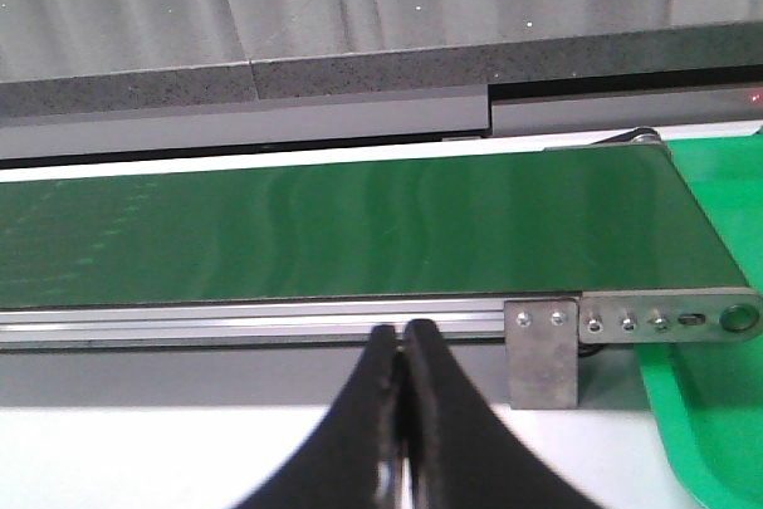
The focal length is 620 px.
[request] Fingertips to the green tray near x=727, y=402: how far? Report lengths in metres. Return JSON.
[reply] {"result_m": 0.253}
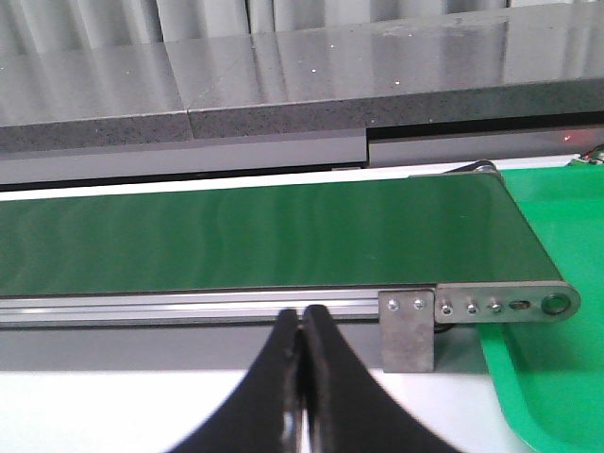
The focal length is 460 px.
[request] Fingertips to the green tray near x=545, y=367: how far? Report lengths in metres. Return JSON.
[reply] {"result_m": 0.252}
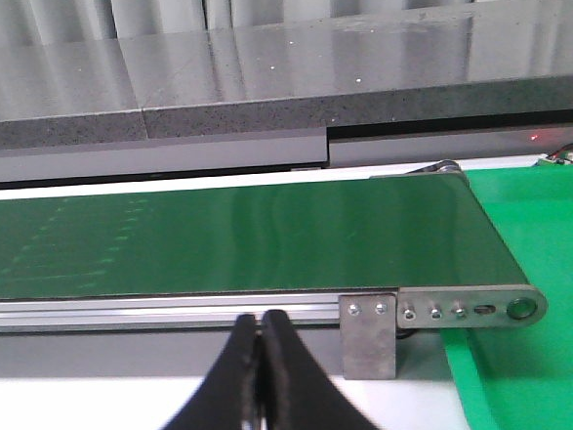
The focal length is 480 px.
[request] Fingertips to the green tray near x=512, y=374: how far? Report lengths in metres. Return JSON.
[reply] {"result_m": 0.252}
